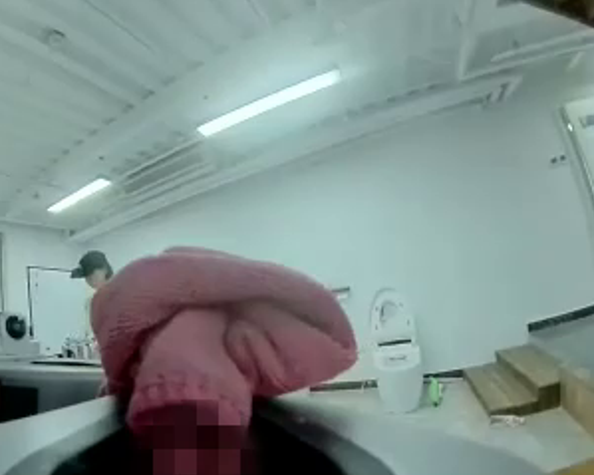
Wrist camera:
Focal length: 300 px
the spot at (239, 159) distance to camera: 334 centimeters
camera depth of the spot at (449, 326): 296 centimeters
depth to the spot at (412, 134): 321 centimeters
the spot at (402, 289) depth from viewpoint: 310 centimeters
the spot at (350, 158) distance to camera: 336 centimeters
